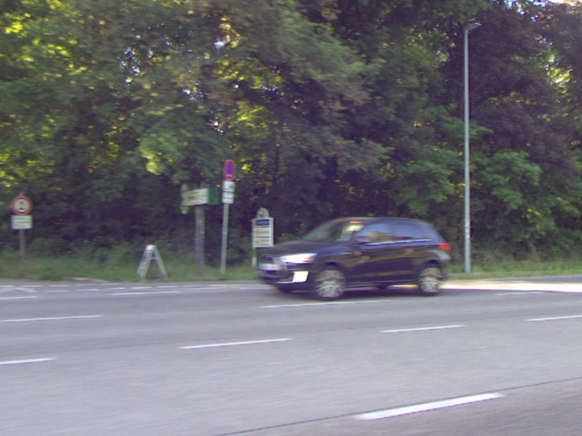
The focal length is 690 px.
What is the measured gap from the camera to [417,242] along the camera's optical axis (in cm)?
1475

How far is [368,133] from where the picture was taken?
79.3 ft

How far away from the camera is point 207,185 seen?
2075cm

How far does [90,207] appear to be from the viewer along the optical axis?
2564 centimetres

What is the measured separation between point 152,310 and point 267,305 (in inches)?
75.5

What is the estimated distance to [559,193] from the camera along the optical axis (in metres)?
30.2

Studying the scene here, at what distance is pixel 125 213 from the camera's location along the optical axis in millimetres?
25951

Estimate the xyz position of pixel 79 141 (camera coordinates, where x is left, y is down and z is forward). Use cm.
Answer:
(654, -227, 2075)

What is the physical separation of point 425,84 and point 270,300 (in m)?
16.3

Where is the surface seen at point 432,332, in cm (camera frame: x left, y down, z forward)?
(-183, 143, 905)

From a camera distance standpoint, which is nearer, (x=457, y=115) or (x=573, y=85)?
(x=457, y=115)

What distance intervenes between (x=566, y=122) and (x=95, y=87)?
1903cm

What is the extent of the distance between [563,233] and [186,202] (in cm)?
1809

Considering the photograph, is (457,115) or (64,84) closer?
(64,84)

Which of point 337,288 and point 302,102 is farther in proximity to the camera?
point 302,102

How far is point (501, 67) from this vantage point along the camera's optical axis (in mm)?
26711

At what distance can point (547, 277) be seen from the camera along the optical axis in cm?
1860

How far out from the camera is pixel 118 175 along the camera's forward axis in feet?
70.3

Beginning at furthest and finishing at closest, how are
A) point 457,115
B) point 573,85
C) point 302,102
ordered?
point 573,85, point 457,115, point 302,102

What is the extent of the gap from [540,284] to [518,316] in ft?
21.4

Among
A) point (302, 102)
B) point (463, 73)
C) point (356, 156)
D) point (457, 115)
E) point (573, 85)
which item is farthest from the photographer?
point (573, 85)

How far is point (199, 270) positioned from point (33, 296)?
892 cm

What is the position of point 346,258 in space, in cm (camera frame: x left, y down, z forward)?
(-107, 77, 1367)
